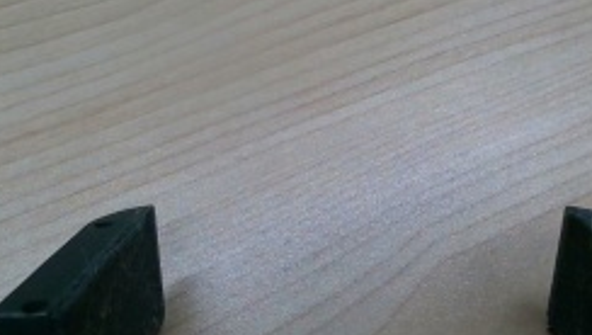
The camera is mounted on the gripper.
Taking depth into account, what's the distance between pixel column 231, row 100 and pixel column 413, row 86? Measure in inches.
approx. 2 inches
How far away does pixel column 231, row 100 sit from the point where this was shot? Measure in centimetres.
approx. 13 centimetres
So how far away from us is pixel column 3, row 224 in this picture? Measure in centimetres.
approx. 12 centimetres
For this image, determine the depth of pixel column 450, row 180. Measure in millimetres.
approx. 120 millimetres
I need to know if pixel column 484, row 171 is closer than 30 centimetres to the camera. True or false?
true
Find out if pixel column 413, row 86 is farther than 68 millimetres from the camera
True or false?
true
